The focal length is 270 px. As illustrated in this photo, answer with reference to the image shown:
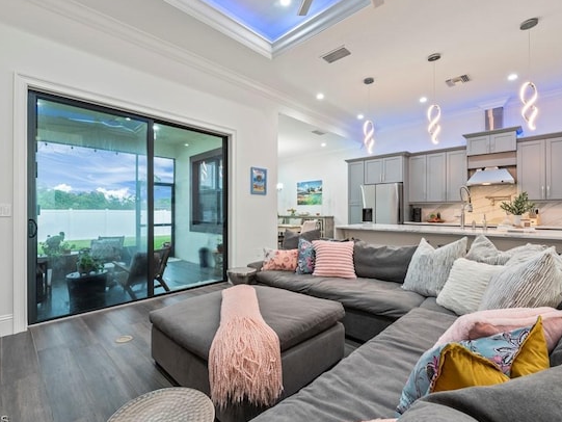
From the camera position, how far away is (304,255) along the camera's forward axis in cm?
325

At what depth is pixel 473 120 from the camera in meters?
5.91

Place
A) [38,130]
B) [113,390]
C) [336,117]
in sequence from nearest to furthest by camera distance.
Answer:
[113,390] → [38,130] → [336,117]

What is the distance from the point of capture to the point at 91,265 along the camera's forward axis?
307 cm

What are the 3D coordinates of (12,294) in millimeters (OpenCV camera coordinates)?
(-2490, 777, 2425)

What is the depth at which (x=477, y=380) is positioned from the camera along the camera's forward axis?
70cm

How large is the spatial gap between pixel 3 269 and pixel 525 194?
22.3 ft

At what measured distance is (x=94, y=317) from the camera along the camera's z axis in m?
2.81

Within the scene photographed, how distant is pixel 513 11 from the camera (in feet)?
9.92

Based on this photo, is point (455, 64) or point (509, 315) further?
point (455, 64)

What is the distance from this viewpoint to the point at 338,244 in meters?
3.23

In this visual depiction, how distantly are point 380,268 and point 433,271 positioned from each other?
0.59m

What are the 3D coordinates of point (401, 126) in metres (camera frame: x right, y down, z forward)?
(2.98, -2.10, 6.92)

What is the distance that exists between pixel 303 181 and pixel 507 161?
5.32 m

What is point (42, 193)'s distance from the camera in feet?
8.89

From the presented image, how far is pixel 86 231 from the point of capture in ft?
9.95

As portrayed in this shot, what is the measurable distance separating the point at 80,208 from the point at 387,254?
11.3 ft

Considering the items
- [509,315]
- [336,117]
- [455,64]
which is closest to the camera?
[509,315]

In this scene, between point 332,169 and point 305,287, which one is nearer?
point 305,287

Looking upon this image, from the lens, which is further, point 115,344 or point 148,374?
point 115,344

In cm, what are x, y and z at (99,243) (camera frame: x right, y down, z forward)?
(-215, 39, 313)

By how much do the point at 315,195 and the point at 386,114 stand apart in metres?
3.45

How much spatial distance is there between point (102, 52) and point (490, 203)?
7.02 meters
